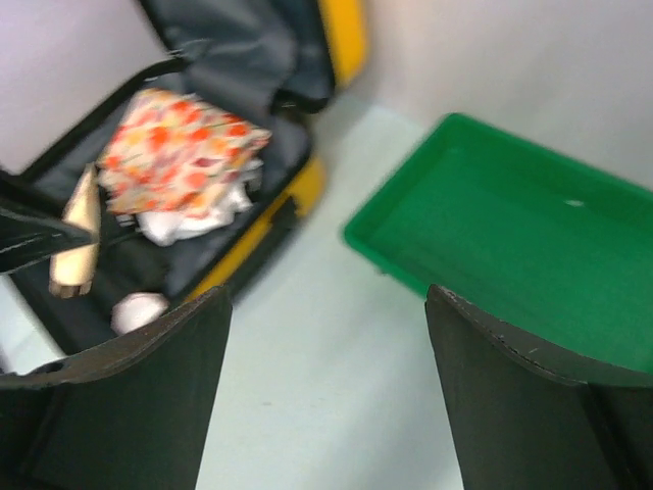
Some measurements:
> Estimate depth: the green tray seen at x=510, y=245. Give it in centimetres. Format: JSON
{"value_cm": 50.1}
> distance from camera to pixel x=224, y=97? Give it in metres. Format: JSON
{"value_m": 0.617}
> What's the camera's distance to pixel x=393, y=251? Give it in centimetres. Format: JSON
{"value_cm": 53.8}
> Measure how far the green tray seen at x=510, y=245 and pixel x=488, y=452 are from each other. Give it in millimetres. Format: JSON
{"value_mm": 454}
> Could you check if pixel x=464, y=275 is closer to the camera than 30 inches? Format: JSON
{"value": true}
